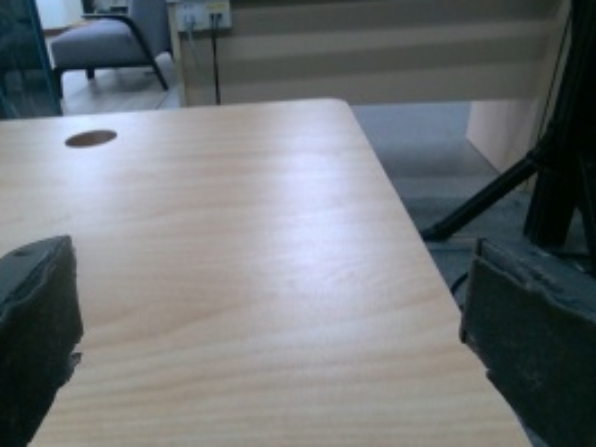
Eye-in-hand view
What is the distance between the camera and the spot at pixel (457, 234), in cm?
Depth: 155.9 cm.
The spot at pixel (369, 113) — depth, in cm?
267.5 cm from the camera.
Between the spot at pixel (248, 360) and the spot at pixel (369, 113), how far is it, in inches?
Straight line: 102.0 in.
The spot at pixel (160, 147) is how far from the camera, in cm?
That's 41.7 cm.
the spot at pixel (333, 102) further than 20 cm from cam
Yes
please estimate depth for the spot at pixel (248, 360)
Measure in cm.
Roughly 19.3 cm from the viewpoint.
